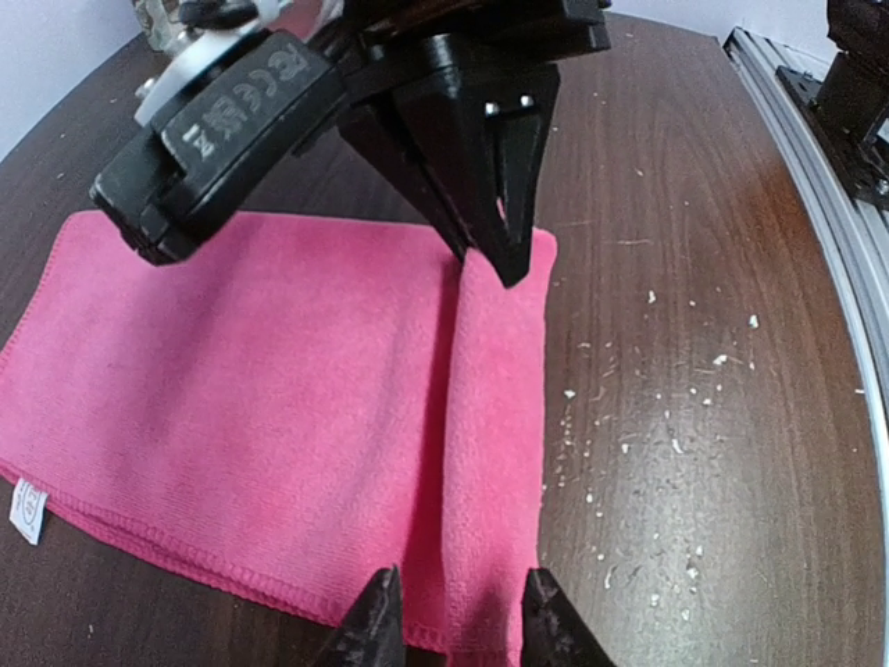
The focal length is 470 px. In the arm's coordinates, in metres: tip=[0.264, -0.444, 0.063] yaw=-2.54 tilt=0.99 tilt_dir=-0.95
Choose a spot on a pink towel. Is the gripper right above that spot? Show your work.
Pink towel: at (282, 416)
Going straight down, the gripper lands at: (462, 593)
Error right in the image ≈ -0.063 m
Error up in the image ≈ 0.057 m
Image right, in the arm's axes = (cos(yaw), sin(yaw)) = (cos(-2.54), sin(-2.54)) = (-0.824, -0.566)
Image up, in the arm's axes = (-sin(yaw), cos(yaw)) = (0.566, -0.824)
Move = error right × image right + error up × image up = -0.063 × (-0.824, -0.566) + 0.057 × (0.566, -0.824) = (0.084, -0.011) m
New position = tip + move = (0.264, -0.444) + (0.084, -0.011) = (0.348, -0.455) m
Distance to move = √(0.084² + (-0.011)²) = 0.085 m
Lined up (within 0.02 m)? 0.085 ≥ 0.02, so no
